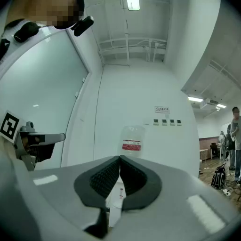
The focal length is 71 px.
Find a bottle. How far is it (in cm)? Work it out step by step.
Pixel: (132, 139)
Edges: (120, 138), (142, 142)
Size in the image = √((142 - 120)² + (142 - 138)²) = 22 px
True size ≈ 24.7 cm
Distance from the camera = focal length · true size / size in the image = 71 · 24.7 / 22 = 79.7 cm
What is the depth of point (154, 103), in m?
1.126
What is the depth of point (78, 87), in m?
1.026
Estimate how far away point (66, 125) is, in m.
0.846
